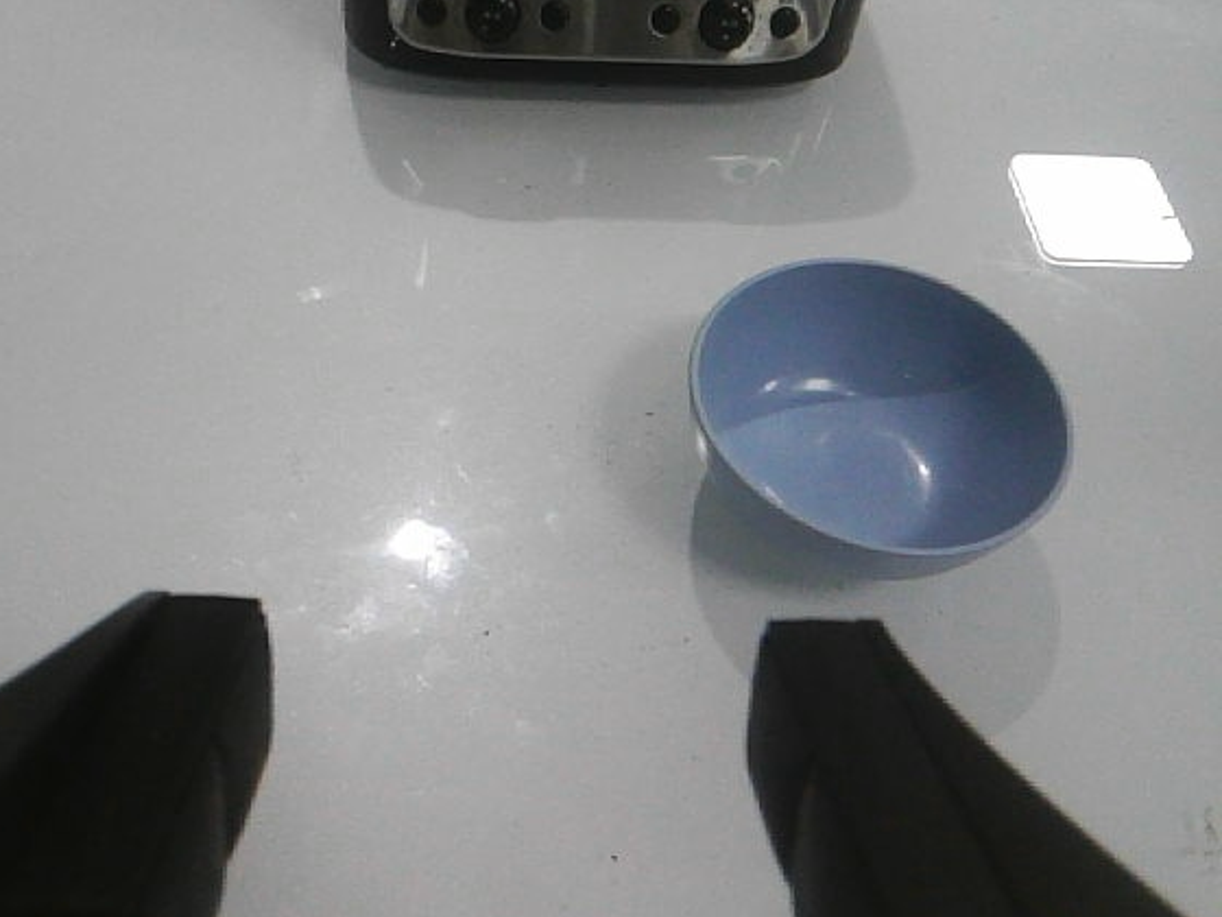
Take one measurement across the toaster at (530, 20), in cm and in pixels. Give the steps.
Real size ≈ 25.9 cm
Edges: (345, 20), (856, 20)
Size in pixels = 856 − 345 = 511 px
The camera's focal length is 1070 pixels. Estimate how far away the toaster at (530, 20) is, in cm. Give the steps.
Depth = focal length × real size ÷ size in pixels = 1070 × 25.9 ÷ 511 = 54.2 cm
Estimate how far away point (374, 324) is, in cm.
46.9
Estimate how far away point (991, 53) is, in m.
0.616
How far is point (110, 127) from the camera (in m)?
0.540
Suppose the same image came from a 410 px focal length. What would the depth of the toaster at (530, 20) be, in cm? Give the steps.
Depth = focal length × real size ÷ size in pixels = 410 × 25.9 ÷ 511 = 20.8 cm
